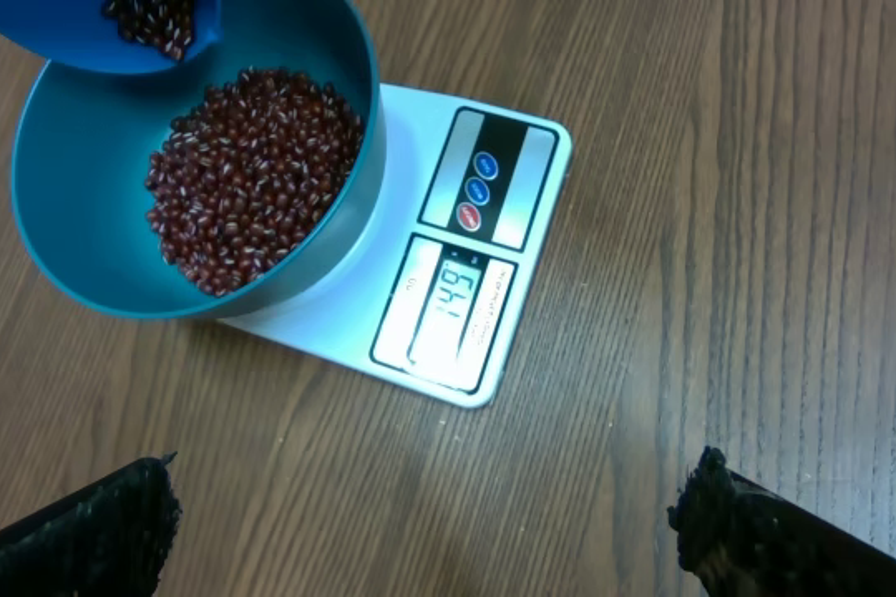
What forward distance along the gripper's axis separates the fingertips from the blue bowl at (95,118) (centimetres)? Approx. 20.2 centimetres.
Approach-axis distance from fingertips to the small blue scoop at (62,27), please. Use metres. About 0.195 metres, forward only.
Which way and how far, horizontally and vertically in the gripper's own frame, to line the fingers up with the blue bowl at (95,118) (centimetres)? To line the gripper up with the blue bowl at (95,118) in its own frame, it should move 16.7 centimetres to the left and 3.7 centimetres up.
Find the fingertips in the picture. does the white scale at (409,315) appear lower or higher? The white scale at (409,315) is higher in the picture.
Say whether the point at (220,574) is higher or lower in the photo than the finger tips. In the photo, the point at (220,574) appears lower than the finger tips.
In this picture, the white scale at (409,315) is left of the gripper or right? left
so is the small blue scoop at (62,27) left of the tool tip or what Yep
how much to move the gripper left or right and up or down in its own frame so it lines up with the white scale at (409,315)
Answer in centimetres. To center the white scale at (409,315) on the tool axis, the gripper moves 1.4 centimetres to the left and 5.2 centimetres down.
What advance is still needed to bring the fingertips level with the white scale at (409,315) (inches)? 6.5 inches ahead.
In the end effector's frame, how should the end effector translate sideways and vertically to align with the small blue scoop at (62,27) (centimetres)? The gripper should go 16.7 centimetres to the left and 7.7 centimetres up.
